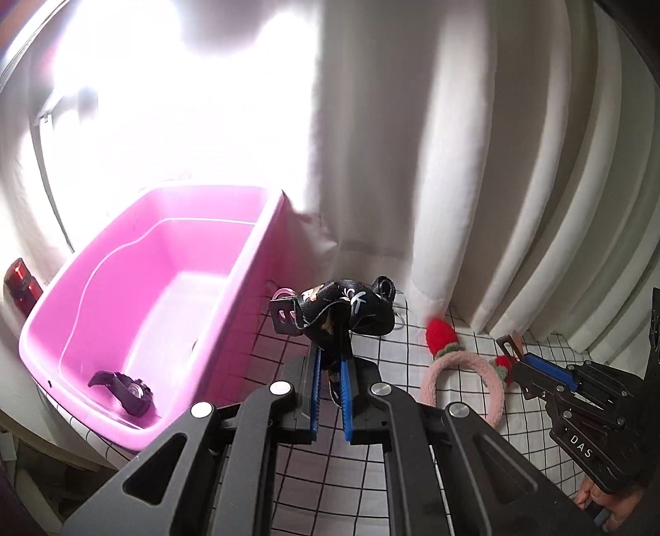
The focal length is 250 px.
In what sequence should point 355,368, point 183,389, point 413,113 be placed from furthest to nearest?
point 413,113 > point 183,389 > point 355,368

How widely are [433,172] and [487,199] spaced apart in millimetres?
110

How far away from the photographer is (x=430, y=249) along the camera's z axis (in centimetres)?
33.5

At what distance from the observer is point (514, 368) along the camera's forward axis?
152 mm

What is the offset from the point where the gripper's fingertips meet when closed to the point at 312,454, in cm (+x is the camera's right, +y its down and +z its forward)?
(-2.2, 18.5, 12.4)

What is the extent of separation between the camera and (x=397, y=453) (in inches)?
2.06

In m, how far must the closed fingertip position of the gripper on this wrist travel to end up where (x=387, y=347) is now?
0.282

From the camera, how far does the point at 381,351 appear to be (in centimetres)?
37.8

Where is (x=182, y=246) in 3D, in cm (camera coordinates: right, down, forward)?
(-26.9, -5.3, 40.4)

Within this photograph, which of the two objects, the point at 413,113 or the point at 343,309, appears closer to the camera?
the point at 343,309

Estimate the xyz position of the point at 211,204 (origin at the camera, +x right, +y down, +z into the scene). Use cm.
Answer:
(-18.8, -11.2, 36.0)

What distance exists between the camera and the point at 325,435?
0.276 metres

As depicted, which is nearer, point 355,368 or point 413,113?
point 355,368

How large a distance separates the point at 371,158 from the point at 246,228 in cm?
22.0

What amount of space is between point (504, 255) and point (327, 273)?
0.927 feet

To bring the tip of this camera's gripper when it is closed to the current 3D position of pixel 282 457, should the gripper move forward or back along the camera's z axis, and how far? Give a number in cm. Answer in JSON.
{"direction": "forward", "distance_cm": 11.7}

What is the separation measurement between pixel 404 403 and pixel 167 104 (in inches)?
17.29

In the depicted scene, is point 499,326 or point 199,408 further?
point 499,326

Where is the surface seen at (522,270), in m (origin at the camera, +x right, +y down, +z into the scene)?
(0.319, -0.008, 0.334)

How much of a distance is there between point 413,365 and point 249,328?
25.0cm

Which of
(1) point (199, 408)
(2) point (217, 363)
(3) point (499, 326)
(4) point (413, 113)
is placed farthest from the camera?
(3) point (499, 326)

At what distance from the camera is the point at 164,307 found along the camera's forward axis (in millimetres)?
380

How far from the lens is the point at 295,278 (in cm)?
41.9

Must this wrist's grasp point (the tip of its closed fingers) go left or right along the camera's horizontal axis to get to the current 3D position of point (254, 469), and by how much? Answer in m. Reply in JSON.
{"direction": "left", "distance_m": 0.018}

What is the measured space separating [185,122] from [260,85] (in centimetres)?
13.7

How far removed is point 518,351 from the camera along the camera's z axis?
0.498 ft

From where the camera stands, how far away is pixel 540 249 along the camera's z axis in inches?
11.49
